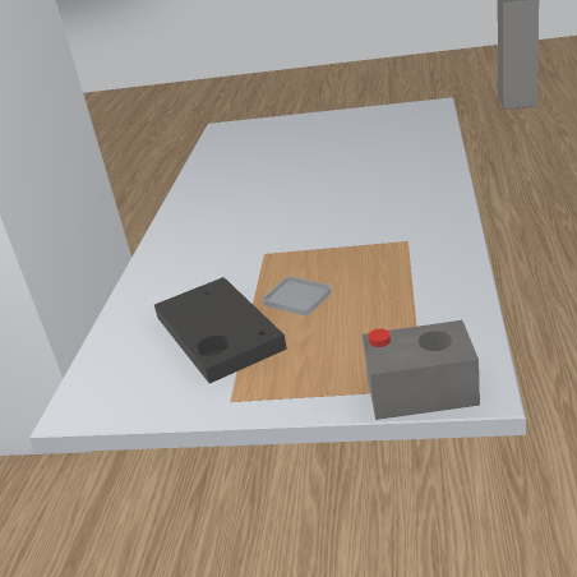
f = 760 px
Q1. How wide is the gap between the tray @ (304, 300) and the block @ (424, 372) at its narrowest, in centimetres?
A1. 17.9 cm.

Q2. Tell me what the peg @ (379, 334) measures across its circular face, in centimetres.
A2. 2.6 cm.

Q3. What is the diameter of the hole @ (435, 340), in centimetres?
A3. 4.1 cm.

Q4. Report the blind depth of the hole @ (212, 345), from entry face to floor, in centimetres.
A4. 2.5 cm.

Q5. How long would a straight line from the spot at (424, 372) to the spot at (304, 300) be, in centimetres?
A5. 31.9 cm.

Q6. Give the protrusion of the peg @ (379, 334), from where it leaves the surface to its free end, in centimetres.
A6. 0.9 cm.

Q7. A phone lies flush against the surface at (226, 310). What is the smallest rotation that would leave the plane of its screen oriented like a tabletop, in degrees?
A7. 0 degrees.

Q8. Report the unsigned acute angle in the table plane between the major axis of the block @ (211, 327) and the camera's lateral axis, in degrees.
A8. 61 degrees.

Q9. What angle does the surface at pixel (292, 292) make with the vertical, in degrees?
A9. 90 degrees.

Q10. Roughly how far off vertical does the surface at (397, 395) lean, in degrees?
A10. 0 degrees.

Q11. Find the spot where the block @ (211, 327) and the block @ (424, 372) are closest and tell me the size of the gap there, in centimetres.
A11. 13.4 cm.

